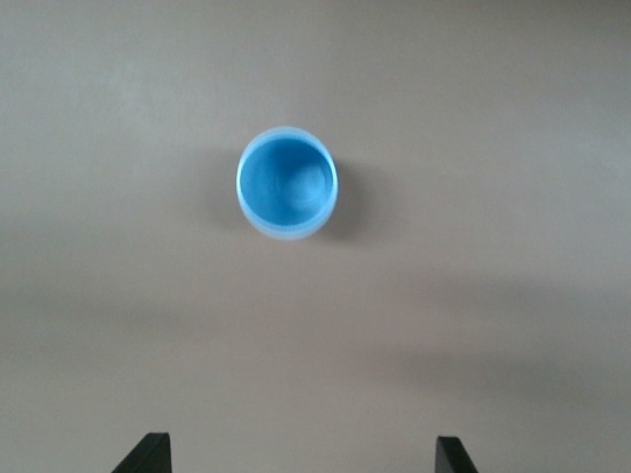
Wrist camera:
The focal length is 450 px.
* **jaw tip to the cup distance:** 32 centimetres
